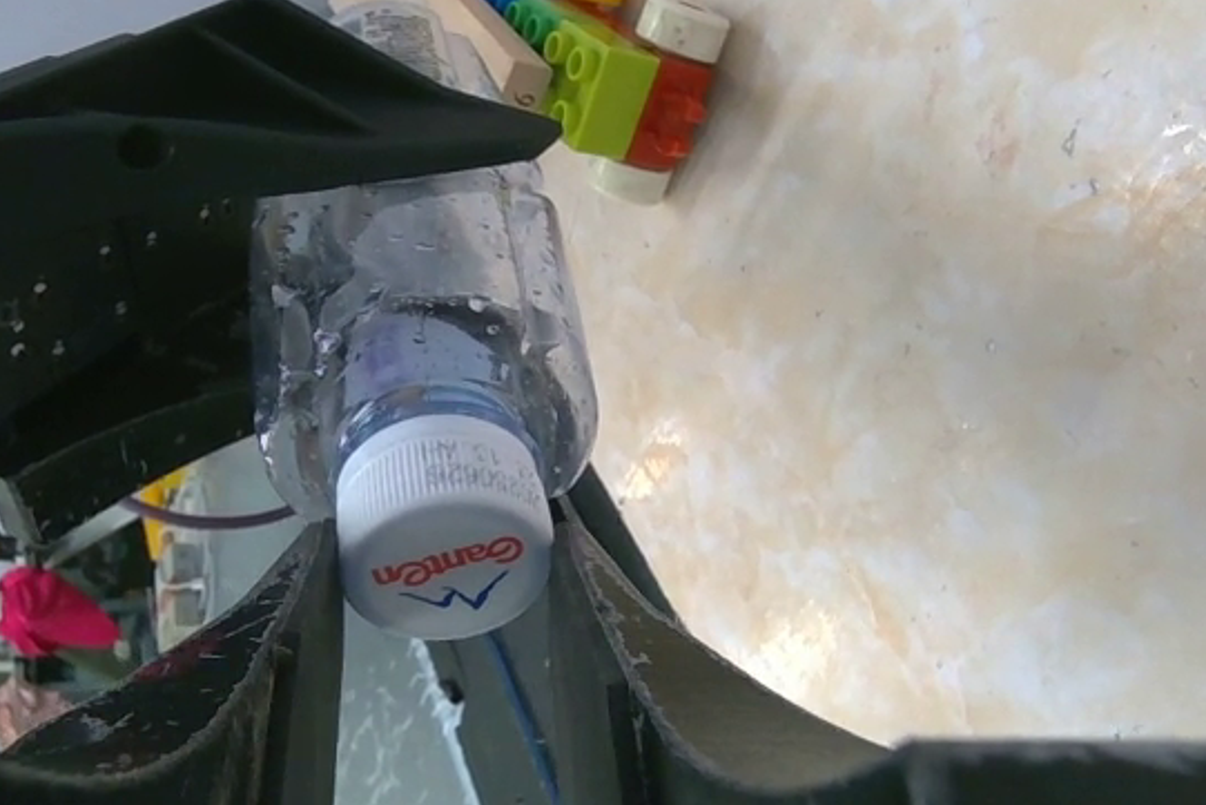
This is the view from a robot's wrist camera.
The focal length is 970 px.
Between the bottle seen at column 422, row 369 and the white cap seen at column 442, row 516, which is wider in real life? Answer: the bottle
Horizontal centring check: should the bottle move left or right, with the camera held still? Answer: right
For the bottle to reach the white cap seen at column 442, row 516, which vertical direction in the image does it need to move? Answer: down
